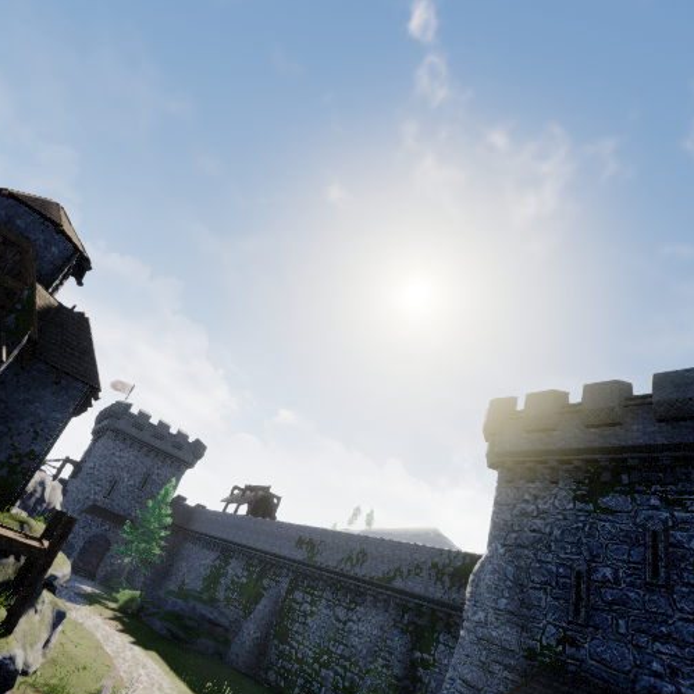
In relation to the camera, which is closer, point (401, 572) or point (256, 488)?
point (401, 572)

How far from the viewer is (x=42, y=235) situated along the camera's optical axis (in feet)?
64.6

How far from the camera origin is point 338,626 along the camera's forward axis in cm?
2716

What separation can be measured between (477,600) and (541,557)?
3030 mm

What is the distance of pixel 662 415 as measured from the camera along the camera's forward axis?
16579mm

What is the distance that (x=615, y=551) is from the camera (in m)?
16.0

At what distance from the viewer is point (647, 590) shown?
14718 mm

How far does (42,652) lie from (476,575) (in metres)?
17.1

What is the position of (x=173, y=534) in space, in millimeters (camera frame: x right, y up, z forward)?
(-21026, -22642, 51828)

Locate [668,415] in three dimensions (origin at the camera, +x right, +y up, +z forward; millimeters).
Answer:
(11269, -2447, 16453)

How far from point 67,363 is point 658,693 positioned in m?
23.6

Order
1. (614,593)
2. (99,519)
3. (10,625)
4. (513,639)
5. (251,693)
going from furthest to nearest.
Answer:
(99,519) > (251,693) > (513,639) > (614,593) > (10,625)

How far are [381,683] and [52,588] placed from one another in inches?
624

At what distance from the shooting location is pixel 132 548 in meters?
38.6

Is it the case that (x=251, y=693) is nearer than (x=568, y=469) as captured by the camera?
No

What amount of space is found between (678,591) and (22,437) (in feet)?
77.9

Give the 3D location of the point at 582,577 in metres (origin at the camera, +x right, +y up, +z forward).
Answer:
(8.22, -8.18, 16.14)

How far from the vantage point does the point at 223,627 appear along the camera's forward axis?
32.7m

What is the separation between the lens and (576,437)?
61.7 feet

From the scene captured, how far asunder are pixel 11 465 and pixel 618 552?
2277cm

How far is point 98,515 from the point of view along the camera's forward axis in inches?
1756

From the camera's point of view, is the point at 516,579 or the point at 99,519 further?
the point at 99,519

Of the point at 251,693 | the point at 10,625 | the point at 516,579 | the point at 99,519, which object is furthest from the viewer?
the point at 99,519
